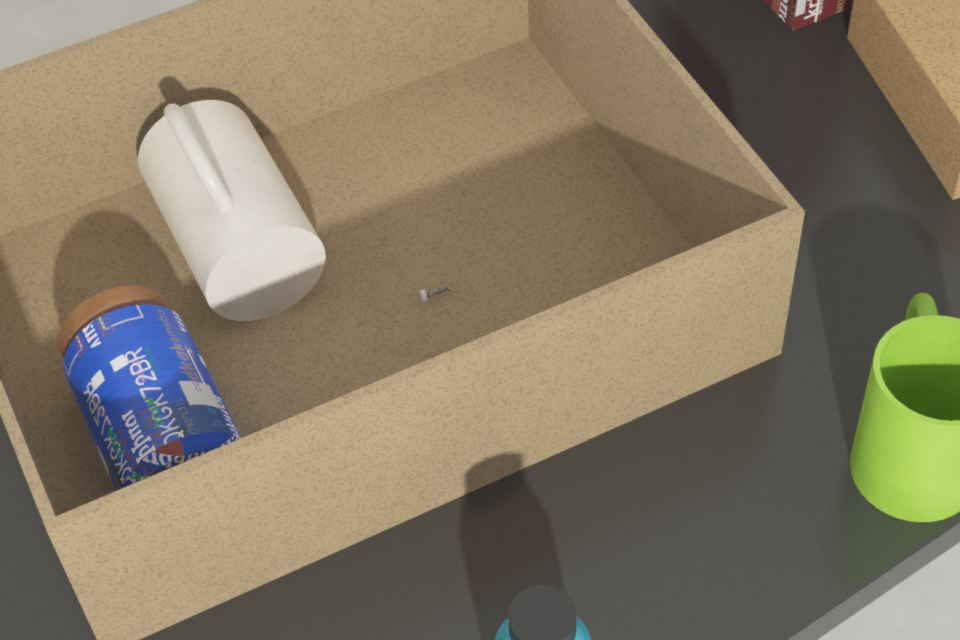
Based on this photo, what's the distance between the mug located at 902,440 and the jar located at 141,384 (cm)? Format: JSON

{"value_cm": 38.3}

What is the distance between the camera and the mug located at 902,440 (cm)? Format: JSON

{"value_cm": 83.8}

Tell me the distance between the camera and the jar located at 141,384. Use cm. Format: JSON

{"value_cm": 87.0}

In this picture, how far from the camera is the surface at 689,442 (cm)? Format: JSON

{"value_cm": 92.2}

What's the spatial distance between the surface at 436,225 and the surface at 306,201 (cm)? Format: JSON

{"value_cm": 8.2}

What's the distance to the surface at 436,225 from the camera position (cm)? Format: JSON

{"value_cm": 102.0}

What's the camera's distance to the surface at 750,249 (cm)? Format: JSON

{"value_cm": 86.3}

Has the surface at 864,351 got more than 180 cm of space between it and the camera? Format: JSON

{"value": false}

